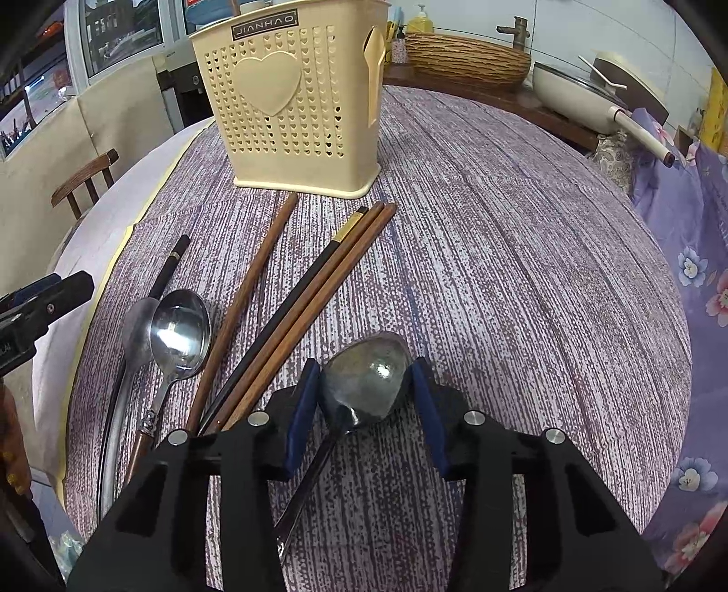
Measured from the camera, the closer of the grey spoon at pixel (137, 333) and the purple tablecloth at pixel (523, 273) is the grey spoon.
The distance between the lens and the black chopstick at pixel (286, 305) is 15 cm.
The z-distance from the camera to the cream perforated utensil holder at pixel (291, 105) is 15 cm.
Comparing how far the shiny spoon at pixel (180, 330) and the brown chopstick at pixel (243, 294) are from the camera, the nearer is the shiny spoon.
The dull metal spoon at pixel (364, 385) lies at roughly 11 cm from the camera.
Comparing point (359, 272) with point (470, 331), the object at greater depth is point (359, 272).
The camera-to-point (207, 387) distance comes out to 12 cm.
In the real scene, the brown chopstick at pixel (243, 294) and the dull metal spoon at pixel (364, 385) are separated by 9 cm, point to point.
